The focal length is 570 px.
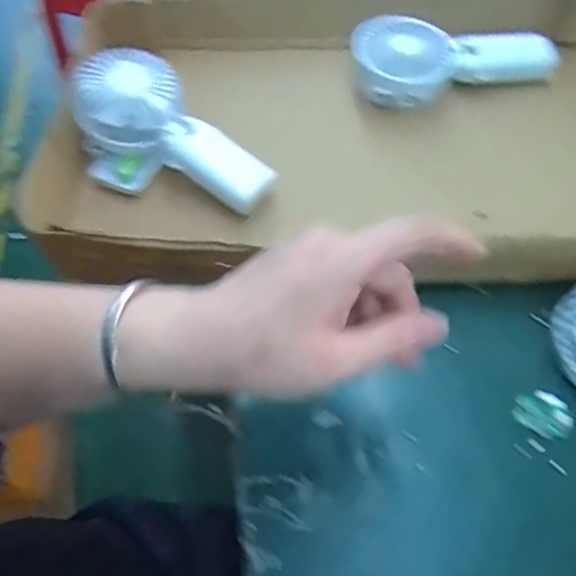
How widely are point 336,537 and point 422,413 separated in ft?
0.323

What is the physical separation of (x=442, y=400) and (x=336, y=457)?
8.4 centimetres

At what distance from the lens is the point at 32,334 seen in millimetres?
301

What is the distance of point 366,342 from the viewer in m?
0.264

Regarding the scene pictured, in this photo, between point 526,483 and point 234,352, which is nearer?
point 234,352

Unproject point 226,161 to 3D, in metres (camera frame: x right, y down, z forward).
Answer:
(-0.050, -0.102, 0.459)

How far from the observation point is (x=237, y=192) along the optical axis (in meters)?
0.454

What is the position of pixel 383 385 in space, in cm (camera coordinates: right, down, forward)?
(6.6, 6.7, 38.9)

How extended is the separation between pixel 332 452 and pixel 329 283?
160mm

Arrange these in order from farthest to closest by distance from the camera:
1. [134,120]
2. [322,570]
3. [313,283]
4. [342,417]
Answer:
[134,120] > [342,417] > [322,570] > [313,283]

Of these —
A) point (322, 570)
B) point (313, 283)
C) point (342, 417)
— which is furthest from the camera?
point (342, 417)

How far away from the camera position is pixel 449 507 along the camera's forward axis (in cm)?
35.5

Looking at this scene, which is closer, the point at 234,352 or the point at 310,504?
the point at 234,352

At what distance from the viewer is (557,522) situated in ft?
1.136

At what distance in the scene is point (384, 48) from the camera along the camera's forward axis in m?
0.513

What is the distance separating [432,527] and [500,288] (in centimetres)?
18.0

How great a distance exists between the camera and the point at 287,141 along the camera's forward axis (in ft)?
1.995

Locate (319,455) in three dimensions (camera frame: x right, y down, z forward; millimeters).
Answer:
(20, 109, 369)

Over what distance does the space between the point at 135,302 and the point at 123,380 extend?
0.038 meters

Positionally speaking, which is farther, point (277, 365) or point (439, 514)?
point (439, 514)

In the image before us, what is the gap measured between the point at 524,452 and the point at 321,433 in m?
0.134

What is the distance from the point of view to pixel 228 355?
0.261 metres

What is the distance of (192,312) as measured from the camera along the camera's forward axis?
0.892 feet
